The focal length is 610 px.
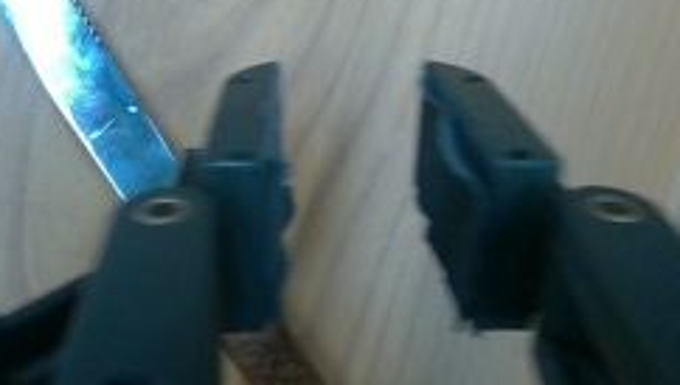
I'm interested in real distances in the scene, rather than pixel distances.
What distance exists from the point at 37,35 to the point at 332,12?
0.221ft

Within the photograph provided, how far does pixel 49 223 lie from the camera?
0.440 ft

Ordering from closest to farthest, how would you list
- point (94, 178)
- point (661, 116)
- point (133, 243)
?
point (133, 243) → point (94, 178) → point (661, 116)

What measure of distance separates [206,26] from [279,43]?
0.017m

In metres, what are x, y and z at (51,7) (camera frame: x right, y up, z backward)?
(-0.065, 0.042, -0.130)

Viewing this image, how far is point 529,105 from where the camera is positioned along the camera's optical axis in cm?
15.2

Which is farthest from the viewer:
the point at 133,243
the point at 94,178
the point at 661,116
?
the point at 661,116

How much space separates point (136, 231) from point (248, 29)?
0.083 meters

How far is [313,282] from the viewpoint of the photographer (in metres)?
0.146

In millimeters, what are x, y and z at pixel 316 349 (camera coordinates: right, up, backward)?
(-6, -37, -147)

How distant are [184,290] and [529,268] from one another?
1.84 inches

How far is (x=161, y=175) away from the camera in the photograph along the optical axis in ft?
0.440

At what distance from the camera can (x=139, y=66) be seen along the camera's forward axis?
13.5 centimetres

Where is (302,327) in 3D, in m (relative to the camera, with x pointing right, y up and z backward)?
(-0.009, -0.031, -0.146)

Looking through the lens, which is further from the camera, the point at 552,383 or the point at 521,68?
the point at 521,68

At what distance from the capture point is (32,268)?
0.440 ft

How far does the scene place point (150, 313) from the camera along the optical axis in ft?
0.191

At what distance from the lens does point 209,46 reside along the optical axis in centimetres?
13.8

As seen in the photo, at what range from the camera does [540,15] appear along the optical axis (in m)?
0.151

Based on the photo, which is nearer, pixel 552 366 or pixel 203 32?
pixel 552 366

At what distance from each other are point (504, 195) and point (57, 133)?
10.1 centimetres

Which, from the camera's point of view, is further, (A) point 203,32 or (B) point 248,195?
(A) point 203,32

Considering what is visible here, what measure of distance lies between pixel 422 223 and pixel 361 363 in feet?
0.119
